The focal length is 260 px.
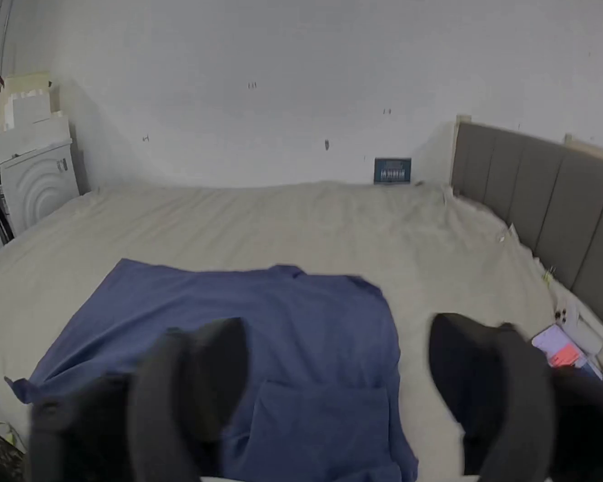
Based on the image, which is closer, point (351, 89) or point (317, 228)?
point (317, 228)

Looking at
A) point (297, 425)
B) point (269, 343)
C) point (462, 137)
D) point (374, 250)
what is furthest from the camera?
point (462, 137)

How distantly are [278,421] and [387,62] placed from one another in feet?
4.018

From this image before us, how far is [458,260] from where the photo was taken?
0.530 m

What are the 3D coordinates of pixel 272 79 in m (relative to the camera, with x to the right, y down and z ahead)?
(-0.152, -0.701, 0.983)

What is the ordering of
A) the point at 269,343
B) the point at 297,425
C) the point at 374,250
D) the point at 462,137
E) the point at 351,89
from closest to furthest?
the point at 297,425, the point at 269,343, the point at 374,250, the point at 462,137, the point at 351,89

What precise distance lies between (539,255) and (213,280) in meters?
0.766

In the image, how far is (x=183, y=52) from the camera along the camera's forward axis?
3.105 feet

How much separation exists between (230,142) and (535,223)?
4.030 feet

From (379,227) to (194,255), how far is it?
51.5cm

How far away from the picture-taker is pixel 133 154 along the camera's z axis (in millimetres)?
1240

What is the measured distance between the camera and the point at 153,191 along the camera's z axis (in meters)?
1.162

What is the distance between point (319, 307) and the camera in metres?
0.459

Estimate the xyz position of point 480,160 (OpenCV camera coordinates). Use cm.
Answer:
(62.6, -27.1, 72.4)

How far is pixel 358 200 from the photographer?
92.8 centimetres

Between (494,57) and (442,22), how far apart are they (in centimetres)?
31.9

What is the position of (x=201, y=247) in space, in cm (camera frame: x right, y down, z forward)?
(-27.5, 2.4, 68.1)

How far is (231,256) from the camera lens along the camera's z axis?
2.107ft

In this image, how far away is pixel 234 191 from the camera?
1.104 metres

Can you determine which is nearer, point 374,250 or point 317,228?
point 374,250

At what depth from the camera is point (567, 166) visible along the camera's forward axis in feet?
1.083

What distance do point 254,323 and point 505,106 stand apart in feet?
4.565

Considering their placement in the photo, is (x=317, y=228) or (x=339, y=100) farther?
(x=339, y=100)
